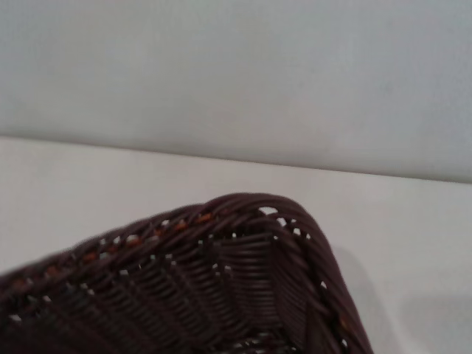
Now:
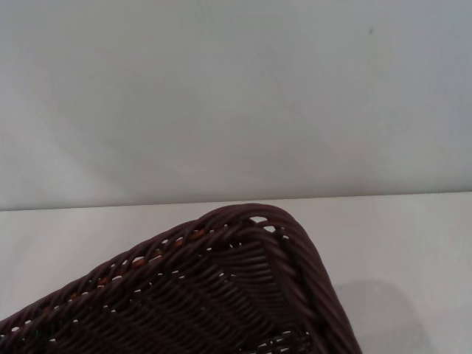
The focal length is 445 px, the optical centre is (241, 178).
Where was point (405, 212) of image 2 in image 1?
[272, 187]
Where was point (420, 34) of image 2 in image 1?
[295, 16]
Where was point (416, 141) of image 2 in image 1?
[289, 119]
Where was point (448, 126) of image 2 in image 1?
[319, 110]
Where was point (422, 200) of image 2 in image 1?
[290, 176]
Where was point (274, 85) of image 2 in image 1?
[148, 44]
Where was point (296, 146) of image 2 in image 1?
[174, 109]
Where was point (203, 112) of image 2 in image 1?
[71, 61]
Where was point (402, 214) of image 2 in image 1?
[268, 189]
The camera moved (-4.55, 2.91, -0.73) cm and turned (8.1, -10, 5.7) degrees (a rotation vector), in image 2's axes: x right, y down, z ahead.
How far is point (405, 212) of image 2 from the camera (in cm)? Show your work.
Same point in image 1: (272, 187)
Lens distortion: small
With the camera's turn undone = (272, 187) rotated by (-8.1, 10, -5.7) degrees = (357, 245)
Parallax in x = 357 - 405 = -48 px
Pixels from centre = 357 - 241 = 116 px
Depth = (focal length * move right - pixels from centre * move ahead) / parallax = (445 * (-4.55) - 116 * (-0.73)) / (-48) = (-2024.75 - (-84.68)) / (-48) = -1940.07 / (-48) = 40.4 cm
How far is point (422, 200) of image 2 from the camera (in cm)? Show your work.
Same point in image 1: (290, 176)
Lens distortion: small
With the camera's turn undone = (290, 176) rotated by (-8.1, 10, -5.7) degrees = (375, 231)
Parallax in x = 375 - 422 = -47 px
Pixels from centre = 375 - 241 = 134 px
Depth = (focal length * move right - pixels from centre * move ahead) / parallax = (445 * (-4.55) - 134 * (-0.73)) / (-47) = (-2024.75 - (-97.82)) / (-47) = -1926.93 / (-47) = 41.0 cm
